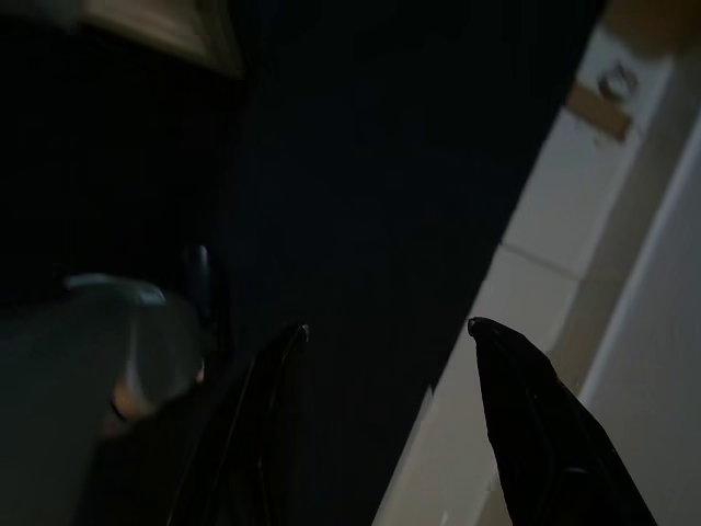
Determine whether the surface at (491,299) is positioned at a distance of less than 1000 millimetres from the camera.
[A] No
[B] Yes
B

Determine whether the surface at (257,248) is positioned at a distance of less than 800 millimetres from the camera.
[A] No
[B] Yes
B

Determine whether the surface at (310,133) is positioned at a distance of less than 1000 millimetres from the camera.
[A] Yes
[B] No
A

